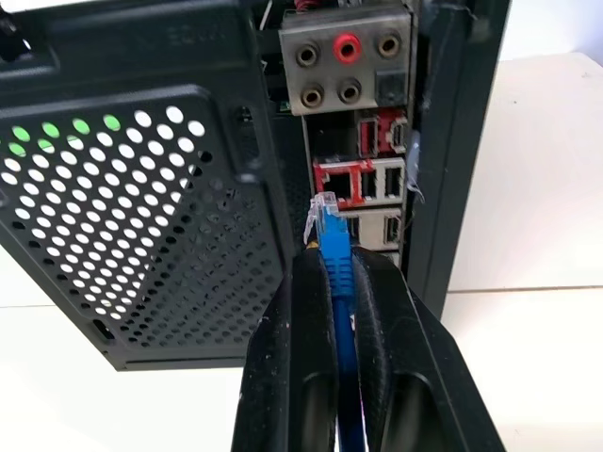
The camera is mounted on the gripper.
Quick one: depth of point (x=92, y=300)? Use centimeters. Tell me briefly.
Looks like 18.2 cm.
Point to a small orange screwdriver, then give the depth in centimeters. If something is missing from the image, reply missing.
missing
